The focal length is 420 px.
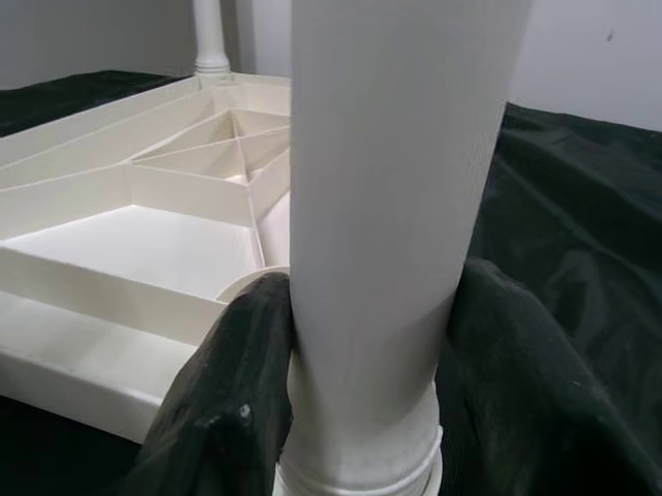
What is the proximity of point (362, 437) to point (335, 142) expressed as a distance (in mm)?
61

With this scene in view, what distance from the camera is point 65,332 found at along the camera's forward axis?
0.565 feet

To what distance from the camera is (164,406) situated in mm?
63

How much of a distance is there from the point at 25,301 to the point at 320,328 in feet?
0.567

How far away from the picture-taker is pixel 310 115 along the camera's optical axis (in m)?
0.066

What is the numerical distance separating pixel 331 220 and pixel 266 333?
2.2 cm

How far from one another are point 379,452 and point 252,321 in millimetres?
43

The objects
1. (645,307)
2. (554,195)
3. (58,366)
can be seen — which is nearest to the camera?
(58,366)

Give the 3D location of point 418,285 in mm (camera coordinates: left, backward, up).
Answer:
(-16, -72, -7)

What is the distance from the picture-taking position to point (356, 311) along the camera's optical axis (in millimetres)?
73

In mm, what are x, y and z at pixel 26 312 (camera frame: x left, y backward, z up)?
(131, -180, -30)

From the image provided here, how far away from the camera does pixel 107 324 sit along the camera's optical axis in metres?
0.178

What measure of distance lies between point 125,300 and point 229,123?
274 mm

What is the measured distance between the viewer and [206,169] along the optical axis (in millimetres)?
319

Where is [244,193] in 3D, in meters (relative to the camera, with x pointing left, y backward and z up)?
(0.052, -0.257, 0.030)

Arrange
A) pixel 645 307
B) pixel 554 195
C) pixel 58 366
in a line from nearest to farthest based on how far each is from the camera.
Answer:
1. pixel 58 366
2. pixel 645 307
3. pixel 554 195

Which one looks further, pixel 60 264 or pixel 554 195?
pixel 554 195

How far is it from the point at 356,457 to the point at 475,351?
36 millimetres

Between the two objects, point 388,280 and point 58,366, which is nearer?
point 388,280

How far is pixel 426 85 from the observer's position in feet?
0.193

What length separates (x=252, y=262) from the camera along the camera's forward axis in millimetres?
224

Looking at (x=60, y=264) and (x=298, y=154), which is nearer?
(x=298, y=154)

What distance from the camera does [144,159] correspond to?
11.35 inches
